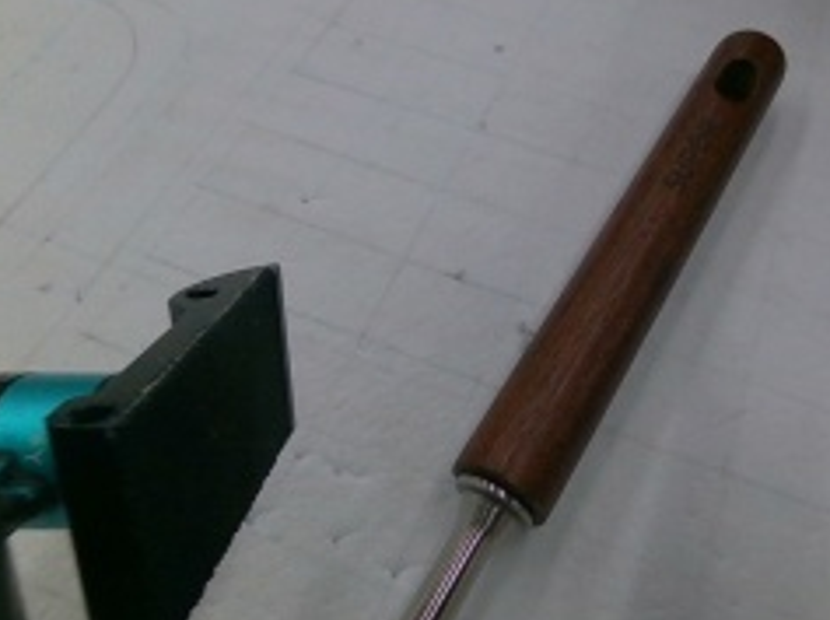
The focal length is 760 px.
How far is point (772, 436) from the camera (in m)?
0.141
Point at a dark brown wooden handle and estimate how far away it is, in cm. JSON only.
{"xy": [527, 446], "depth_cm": 11.9}
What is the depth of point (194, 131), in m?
0.171
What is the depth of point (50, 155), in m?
0.164
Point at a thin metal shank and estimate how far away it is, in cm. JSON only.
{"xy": [495, 506], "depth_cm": 12.8}
